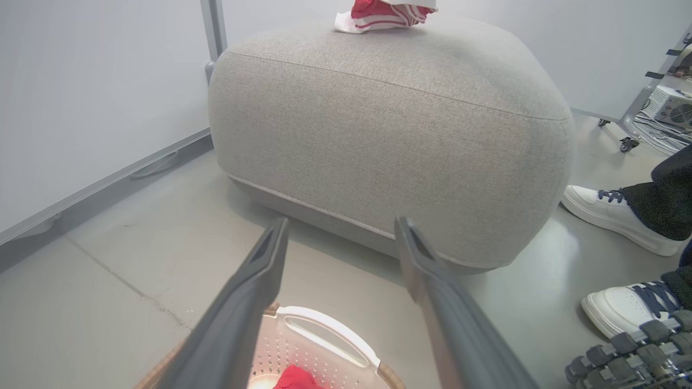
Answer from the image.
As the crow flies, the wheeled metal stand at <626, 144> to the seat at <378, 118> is 134.9 centimetres.
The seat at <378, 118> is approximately 36.6 centimetres in width.
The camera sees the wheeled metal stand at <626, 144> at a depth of 105.3 centimetres.
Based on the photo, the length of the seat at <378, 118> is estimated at 53.1 centimetres.
